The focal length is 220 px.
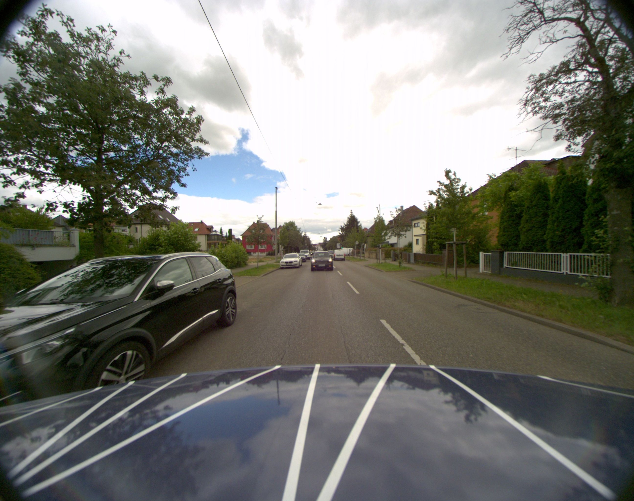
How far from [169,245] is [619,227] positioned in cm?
2058

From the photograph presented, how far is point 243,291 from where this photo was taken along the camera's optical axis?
33.5 feet

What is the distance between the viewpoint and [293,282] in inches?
476

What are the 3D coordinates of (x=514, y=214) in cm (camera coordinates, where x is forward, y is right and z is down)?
(1056, 929, -181)

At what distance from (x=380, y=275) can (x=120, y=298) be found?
13501mm

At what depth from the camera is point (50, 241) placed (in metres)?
12.9

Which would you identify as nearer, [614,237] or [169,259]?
[614,237]

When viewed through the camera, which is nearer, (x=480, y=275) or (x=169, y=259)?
(x=480, y=275)

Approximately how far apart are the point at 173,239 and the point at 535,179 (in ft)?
73.2

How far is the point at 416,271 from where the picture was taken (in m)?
15.8

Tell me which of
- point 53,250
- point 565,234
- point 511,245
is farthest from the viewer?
point 53,250

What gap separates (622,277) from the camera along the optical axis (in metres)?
4.55

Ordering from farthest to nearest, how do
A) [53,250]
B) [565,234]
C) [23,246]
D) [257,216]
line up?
[257,216], [53,250], [23,246], [565,234]

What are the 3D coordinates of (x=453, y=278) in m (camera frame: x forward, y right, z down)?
(10.73, 6.50, 1.25)

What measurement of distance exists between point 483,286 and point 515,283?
7.50 ft

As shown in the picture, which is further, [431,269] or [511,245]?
[431,269]

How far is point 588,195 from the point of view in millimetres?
7533

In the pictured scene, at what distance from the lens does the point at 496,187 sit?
12.0m

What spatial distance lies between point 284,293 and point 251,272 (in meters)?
9.38

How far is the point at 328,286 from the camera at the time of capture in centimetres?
1031

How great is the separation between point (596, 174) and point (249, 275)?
15592mm

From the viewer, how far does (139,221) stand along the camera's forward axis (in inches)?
230

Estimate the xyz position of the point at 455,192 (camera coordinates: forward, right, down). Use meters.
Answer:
(9.73, 5.99, -2.62)
